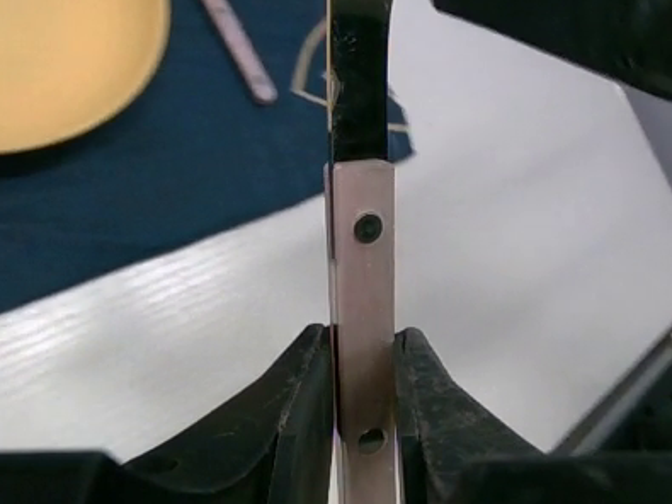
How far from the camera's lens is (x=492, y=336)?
43.9 cm

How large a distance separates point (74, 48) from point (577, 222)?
1.284 ft

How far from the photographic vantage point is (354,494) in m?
0.04

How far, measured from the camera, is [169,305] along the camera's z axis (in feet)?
1.07

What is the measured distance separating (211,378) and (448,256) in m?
0.19

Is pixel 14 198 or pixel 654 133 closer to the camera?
pixel 14 198

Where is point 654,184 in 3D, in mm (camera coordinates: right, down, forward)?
(314, -66, 632)

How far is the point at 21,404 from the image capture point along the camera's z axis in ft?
0.91

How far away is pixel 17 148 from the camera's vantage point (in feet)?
0.95

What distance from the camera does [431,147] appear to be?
1.532 feet

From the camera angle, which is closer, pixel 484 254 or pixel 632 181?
pixel 484 254

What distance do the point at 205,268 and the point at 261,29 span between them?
16.0cm

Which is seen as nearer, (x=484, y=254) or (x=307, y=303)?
(x=307, y=303)

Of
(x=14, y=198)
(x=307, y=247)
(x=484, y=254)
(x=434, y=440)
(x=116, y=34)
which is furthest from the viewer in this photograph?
(x=484, y=254)

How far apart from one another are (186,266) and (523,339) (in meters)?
0.24

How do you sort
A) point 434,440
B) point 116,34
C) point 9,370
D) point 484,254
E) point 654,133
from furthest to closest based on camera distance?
point 654,133 > point 484,254 > point 116,34 > point 9,370 > point 434,440

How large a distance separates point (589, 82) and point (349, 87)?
57.6 cm

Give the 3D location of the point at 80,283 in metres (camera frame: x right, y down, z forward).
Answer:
(-0.113, 0.014, 0.305)

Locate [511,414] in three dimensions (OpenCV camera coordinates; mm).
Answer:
(115, 106, 424)

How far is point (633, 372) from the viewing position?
51.5 centimetres

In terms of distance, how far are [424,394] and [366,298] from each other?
1.25 inches

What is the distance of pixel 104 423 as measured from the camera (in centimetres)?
29.2

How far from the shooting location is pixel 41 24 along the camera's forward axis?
33.2cm
